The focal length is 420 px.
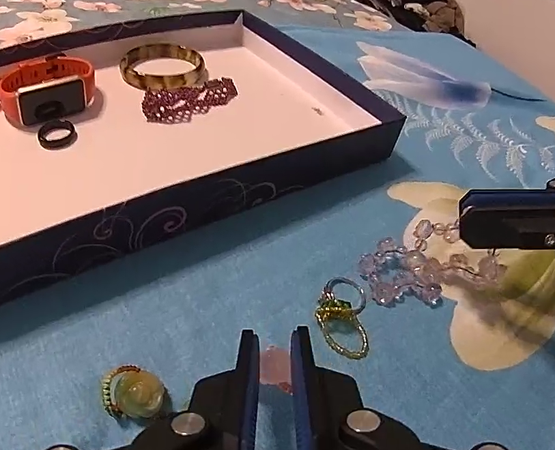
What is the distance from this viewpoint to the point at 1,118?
217 millimetres

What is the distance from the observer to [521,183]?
0.280 meters

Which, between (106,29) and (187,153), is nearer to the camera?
(187,153)

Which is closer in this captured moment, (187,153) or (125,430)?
(125,430)

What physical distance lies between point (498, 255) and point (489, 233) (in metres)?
0.069

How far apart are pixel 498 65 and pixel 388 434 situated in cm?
56.9

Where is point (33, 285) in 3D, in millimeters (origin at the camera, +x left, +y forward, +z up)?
(97, 145, -23)

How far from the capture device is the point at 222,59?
1.037 ft

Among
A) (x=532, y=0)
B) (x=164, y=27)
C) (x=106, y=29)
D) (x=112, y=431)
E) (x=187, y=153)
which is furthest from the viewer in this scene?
(x=532, y=0)

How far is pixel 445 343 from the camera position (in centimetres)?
17.1

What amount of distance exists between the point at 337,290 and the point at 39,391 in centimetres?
12.8

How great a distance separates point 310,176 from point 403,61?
0.831ft

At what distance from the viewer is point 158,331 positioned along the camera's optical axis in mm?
151

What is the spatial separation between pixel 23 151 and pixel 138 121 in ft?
0.233

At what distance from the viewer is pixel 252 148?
9.43 inches

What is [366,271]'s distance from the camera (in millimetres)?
192

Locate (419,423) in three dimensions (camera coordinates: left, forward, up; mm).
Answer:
(-55, 143, -76)

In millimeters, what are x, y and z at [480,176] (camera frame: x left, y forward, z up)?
(-144, 273, 35)

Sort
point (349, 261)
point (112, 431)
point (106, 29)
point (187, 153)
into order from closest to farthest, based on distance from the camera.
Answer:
point (112, 431) → point (349, 261) → point (187, 153) → point (106, 29)

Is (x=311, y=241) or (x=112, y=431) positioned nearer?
(x=112, y=431)

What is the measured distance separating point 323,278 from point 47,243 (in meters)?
0.115

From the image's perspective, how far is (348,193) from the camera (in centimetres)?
22.9

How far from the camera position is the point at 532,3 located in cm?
123.5
